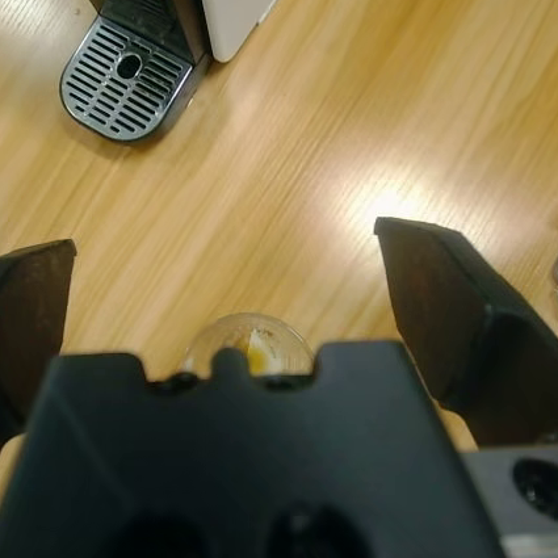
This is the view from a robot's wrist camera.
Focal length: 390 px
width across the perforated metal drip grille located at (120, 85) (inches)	3.2
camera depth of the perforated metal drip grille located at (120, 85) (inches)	10.8
